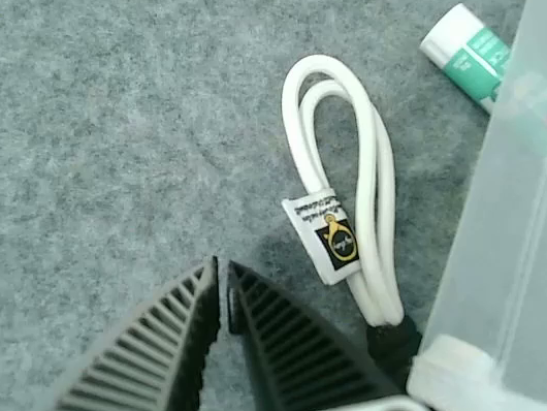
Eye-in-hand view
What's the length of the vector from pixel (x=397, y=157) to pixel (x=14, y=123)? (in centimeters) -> 15.4 cm
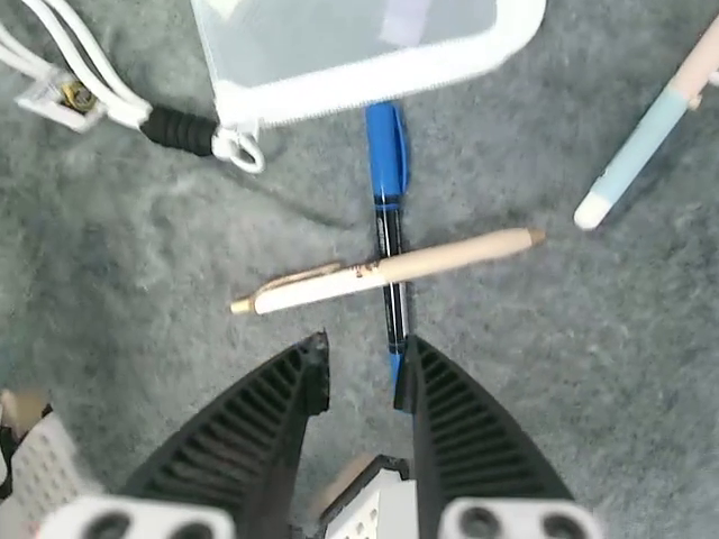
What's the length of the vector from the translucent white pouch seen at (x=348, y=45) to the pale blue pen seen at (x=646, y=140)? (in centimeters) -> 12.9 cm
